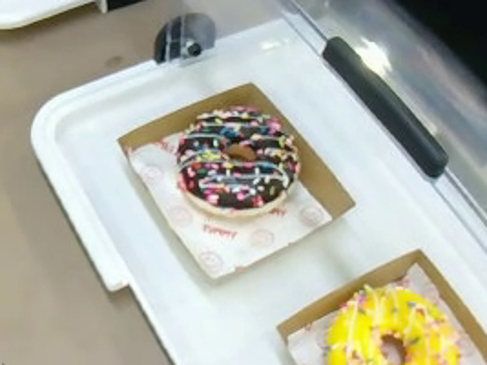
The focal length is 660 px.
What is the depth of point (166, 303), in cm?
46.0
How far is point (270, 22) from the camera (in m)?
0.589
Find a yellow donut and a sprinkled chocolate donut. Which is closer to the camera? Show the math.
Yellow donut: pixel (391, 312), depth ≈ 43.0 cm
Sprinkled chocolate donut: pixel (236, 152), depth ≈ 49.5 cm
Depths: 43.0 < 49.5
Closer to the camera: yellow donut
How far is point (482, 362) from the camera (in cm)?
43.4
